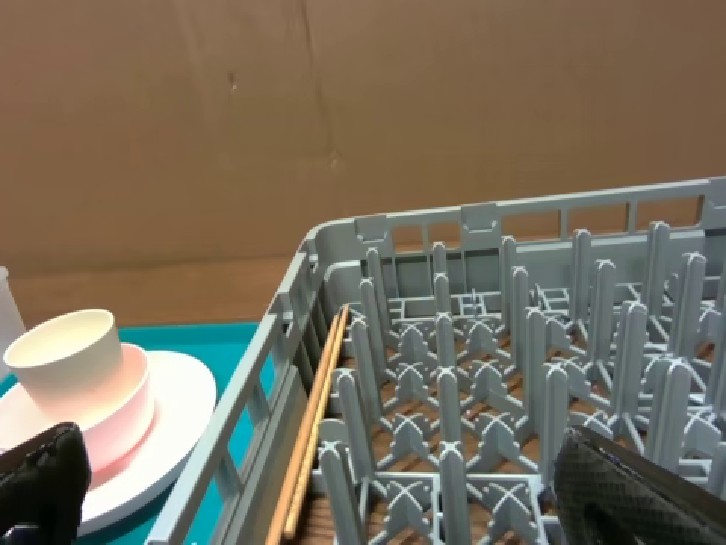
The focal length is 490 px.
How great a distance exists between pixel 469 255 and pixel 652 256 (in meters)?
0.139

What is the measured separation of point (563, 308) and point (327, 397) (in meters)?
0.217

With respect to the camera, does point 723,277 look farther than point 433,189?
No

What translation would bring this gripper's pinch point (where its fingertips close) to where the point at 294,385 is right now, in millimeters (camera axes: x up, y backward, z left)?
(-43, -241, 39)

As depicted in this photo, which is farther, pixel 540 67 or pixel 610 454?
pixel 540 67

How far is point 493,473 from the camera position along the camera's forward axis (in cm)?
29.9

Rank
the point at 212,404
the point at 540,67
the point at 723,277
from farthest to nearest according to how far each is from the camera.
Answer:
the point at 540,67
the point at 723,277
the point at 212,404

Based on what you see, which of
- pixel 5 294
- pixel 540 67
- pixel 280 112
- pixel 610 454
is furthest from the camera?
pixel 280 112

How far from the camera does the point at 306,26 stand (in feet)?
1.769

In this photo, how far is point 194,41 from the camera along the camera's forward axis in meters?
0.563

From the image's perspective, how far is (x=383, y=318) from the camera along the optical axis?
1.428ft

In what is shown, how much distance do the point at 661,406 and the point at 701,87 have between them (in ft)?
1.344

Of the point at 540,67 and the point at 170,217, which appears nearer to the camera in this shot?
the point at 540,67

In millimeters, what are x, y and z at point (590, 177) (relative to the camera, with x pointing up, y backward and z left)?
(105, -567, -252)

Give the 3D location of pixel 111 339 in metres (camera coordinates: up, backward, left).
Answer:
(-0.049, -0.344, 0.185)

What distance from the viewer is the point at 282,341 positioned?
32.9 centimetres

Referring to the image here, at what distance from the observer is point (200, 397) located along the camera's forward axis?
37.6cm

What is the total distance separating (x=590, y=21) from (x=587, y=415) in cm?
39.8

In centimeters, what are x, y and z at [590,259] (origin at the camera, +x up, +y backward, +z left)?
(1.1, -43.1, -19.1)

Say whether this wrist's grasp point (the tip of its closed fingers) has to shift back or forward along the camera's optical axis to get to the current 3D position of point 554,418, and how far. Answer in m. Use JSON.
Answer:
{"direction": "forward", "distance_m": 0.162}

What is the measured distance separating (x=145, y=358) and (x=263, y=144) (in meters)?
0.329

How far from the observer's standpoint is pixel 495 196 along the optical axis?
59.3 centimetres

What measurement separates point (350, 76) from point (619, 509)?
1.791 ft

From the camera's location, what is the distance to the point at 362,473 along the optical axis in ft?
0.955

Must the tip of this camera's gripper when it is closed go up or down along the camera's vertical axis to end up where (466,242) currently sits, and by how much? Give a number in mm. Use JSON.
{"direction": "up", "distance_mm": 61}

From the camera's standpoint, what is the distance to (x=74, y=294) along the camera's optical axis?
670 mm

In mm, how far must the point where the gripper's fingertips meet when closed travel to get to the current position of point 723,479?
181
